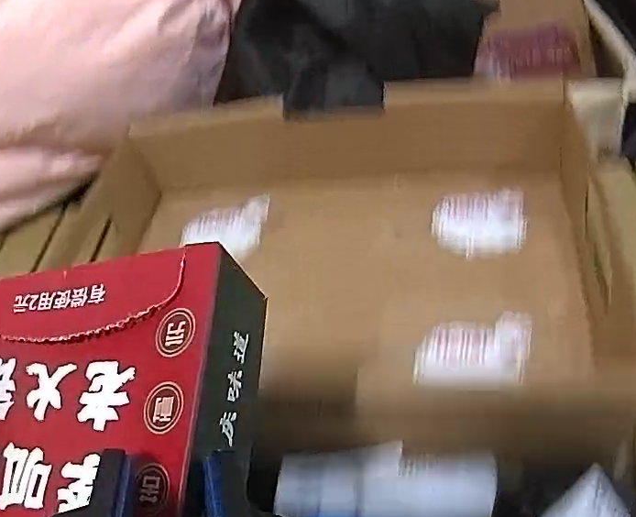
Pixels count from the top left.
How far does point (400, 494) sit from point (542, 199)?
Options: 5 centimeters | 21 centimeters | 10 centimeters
21 centimeters

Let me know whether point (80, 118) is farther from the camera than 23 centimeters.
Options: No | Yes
Yes

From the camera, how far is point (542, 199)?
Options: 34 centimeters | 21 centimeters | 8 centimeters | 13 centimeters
34 centimeters

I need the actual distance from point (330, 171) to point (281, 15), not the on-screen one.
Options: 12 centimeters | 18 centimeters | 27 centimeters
12 centimeters

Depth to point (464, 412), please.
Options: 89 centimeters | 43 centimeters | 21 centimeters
21 centimeters

